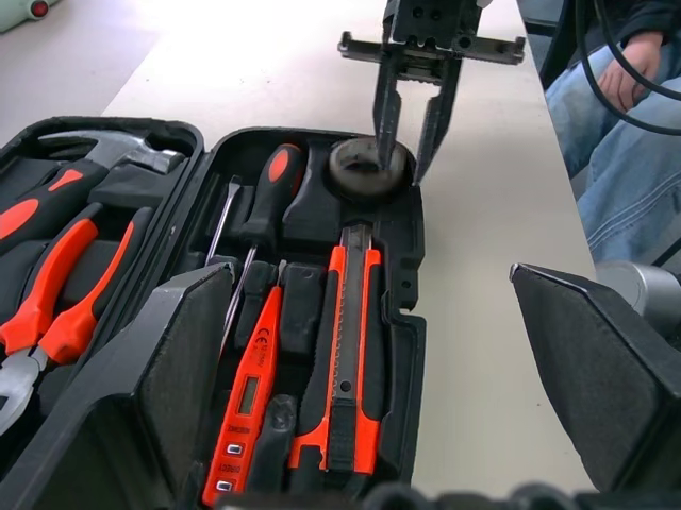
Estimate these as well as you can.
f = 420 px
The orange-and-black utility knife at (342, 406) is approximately 3.3 cm in width.
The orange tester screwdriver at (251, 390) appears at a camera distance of 19.3 cm.
